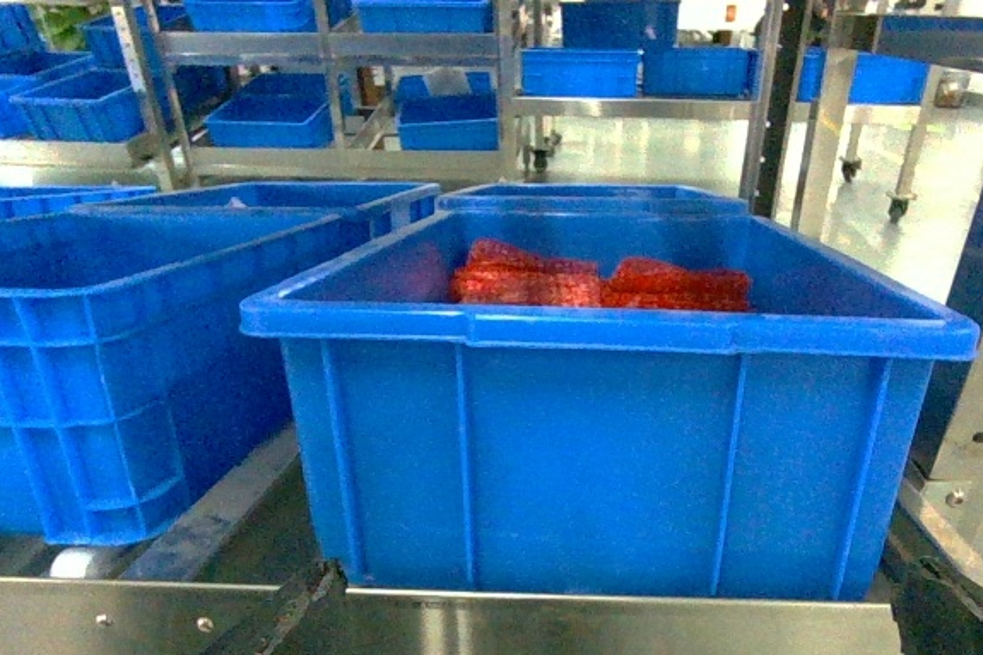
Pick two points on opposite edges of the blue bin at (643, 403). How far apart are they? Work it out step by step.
Physical size ≈ 30.9 cm
Opposite edges: (292, 395), (918, 410)
Apparent size = √((918 - 292)² + (410 - 395)²) = 626 px
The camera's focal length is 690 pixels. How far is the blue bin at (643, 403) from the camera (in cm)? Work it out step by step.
Depth = focal length × physical size / apparent size = 690 × 30.9 / 626 = 34.1 cm
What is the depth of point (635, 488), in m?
0.352
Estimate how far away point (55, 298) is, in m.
0.360
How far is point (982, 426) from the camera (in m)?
0.463
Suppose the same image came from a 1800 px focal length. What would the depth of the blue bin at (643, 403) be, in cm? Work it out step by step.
Depth = focal length × physical size / apparent size = 1800 × 30.9 / 626 = 88.8 cm
